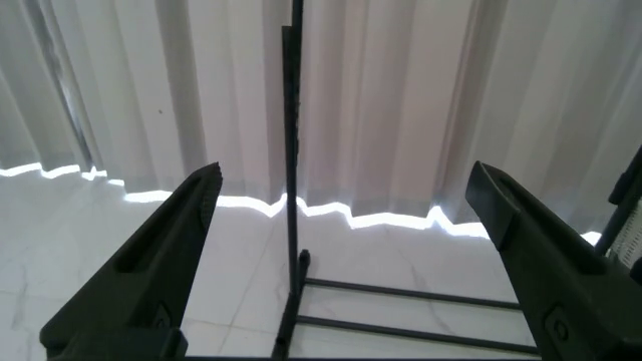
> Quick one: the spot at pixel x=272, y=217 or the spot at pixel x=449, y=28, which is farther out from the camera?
The spot at pixel x=272, y=217.
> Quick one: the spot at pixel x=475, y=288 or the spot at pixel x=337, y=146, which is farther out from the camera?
The spot at pixel x=337, y=146.
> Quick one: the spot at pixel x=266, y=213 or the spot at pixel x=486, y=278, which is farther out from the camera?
The spot at pixel x=266, y=213.
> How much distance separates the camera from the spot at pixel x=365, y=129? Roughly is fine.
122 centimeters.
